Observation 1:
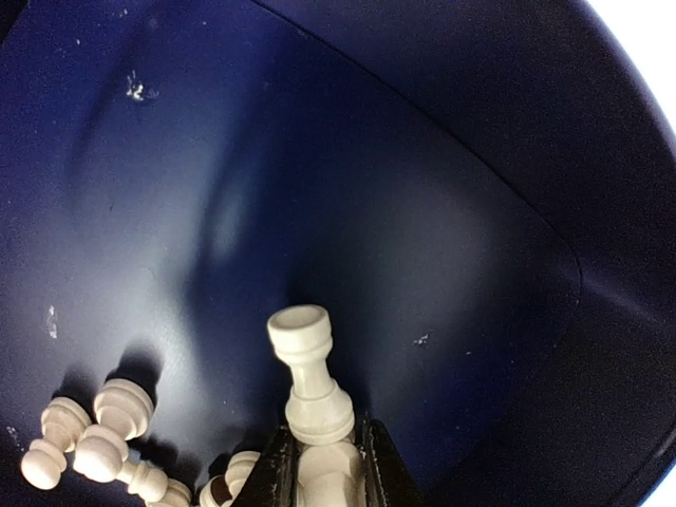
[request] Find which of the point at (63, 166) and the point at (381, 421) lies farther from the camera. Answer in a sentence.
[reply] The point at (381, 421), it's more distant.
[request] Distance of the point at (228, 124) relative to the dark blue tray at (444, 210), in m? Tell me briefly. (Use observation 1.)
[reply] ~0.053 meters
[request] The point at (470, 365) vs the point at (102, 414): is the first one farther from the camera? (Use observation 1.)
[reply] Yes
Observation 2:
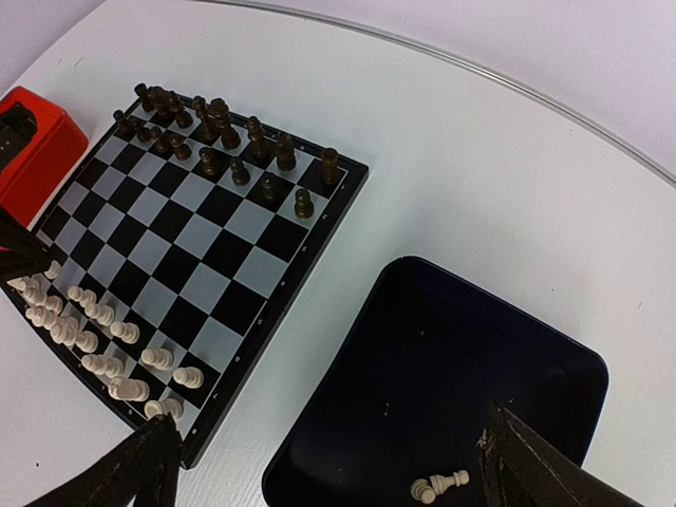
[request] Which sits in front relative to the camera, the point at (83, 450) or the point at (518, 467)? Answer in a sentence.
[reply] The nearer one is the point at (518, 467).
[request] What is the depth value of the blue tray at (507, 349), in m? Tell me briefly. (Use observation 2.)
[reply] Maybe 0.257 meters.
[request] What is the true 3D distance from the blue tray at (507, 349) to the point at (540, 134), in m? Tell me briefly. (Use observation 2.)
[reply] Around 0.243 meters.
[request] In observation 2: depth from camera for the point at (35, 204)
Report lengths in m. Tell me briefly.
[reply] Around 0.312 meters.
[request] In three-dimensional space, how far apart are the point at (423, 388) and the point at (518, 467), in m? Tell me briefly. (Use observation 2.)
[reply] Roughly 0.183 meters in a straight line.
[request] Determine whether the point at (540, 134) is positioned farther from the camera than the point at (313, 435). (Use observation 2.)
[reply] Yes
